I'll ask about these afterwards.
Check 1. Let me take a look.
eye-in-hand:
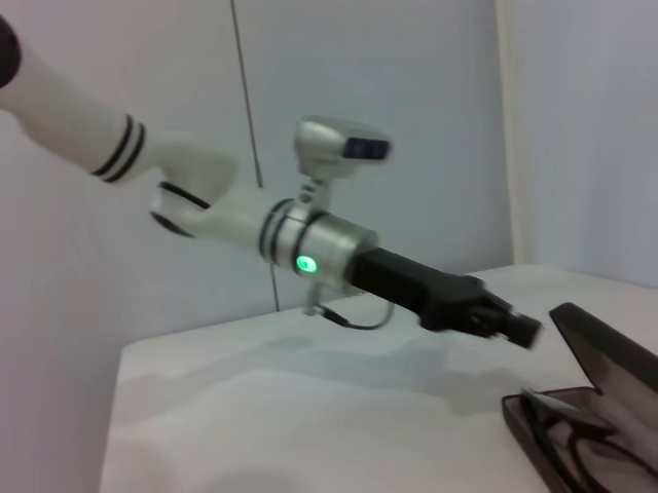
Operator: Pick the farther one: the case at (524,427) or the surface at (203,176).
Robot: the surface at (203,176)
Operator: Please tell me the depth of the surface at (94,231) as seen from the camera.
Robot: ~748 mm
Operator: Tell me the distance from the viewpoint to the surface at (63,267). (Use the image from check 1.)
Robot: ~743 mm
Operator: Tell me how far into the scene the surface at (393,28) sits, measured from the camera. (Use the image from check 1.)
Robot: ~823 mm
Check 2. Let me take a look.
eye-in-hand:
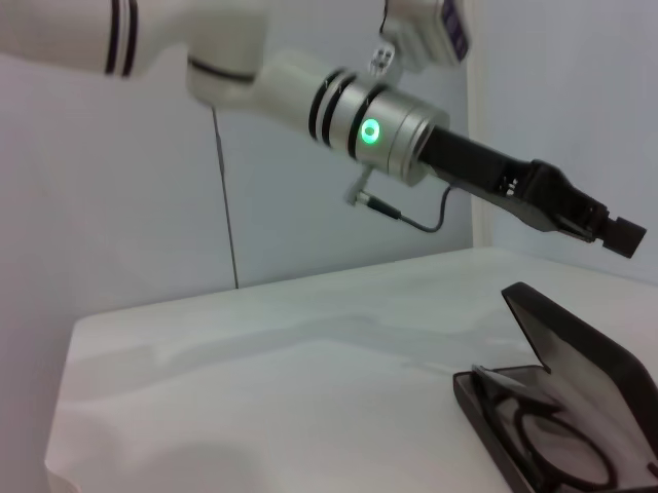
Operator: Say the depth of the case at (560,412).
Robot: ~407 mm
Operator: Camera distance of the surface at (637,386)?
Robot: ~330 mm
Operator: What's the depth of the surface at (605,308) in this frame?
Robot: ~625 mm
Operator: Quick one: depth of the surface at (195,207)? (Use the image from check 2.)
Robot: ~790 mm
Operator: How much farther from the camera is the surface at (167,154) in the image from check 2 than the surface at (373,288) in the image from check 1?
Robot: 286 mm
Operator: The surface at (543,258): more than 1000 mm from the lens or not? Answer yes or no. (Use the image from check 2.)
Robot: no
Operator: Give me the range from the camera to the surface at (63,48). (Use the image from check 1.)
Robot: ~702 mm
